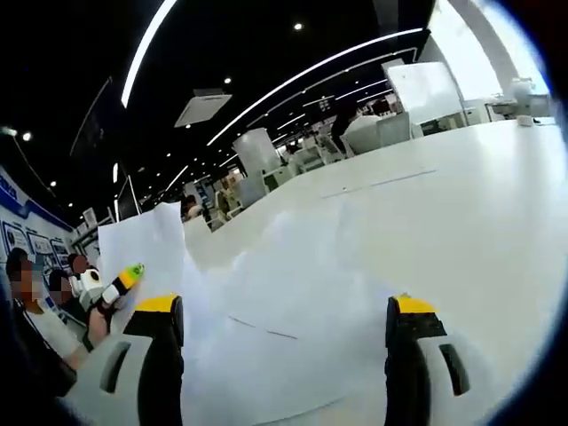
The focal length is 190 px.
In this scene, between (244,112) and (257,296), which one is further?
(244,112)

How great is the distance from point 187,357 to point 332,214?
0.330 m

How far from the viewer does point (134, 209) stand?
0.600 m

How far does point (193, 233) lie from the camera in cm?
191.9

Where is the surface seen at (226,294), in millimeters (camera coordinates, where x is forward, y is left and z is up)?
(245, 83, -114)

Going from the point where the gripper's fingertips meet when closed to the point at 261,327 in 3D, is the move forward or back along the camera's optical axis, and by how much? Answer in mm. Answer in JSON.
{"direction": "forward", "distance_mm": 33}

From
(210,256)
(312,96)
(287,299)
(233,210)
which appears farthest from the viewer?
(312,96)

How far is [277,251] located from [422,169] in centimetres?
36.3

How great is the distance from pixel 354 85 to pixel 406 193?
19.871 feet

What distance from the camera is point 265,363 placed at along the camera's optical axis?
116mm

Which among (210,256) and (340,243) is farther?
(210,256)

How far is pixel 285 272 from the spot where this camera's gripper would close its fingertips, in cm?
11.3

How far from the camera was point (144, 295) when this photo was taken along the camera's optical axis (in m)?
0.202

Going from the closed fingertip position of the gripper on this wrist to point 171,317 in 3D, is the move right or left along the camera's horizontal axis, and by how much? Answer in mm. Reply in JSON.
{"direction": "left", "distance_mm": 68}

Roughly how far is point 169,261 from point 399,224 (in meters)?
0.332

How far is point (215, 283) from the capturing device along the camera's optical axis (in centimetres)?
29.2

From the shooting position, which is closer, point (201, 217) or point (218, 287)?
point (218, 287)

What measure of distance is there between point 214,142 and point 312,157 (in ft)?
9.688

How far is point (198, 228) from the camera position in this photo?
77.89 inches

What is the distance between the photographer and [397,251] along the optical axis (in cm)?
17.2

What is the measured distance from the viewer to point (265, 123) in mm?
5099

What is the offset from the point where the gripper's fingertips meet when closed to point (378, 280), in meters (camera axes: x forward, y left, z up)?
(0.023, -0.076, -0.005)

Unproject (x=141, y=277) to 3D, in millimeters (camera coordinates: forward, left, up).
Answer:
(224, 230, -99)

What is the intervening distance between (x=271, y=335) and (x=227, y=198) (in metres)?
2.713

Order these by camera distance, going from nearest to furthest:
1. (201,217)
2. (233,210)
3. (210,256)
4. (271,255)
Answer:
(271,255), (210,256), (201,217), (233,210)

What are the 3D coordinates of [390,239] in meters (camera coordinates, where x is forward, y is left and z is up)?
(0.196, -0.127, -0.028)

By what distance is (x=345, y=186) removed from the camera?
475mm
